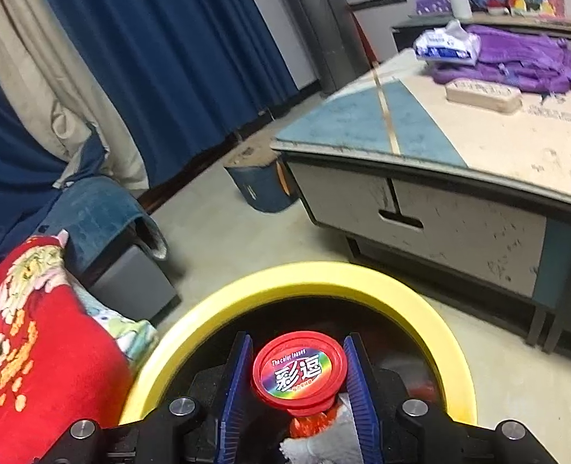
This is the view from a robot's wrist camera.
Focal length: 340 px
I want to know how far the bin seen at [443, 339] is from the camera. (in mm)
181

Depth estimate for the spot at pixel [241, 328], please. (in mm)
300

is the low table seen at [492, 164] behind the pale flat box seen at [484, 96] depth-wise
No

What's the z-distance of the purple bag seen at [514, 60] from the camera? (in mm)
545

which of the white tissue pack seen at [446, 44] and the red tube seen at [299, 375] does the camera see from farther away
white tissue pack

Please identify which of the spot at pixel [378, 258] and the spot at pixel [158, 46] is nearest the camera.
spot at pixel [378, 258]

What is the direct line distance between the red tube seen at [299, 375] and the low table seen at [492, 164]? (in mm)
443

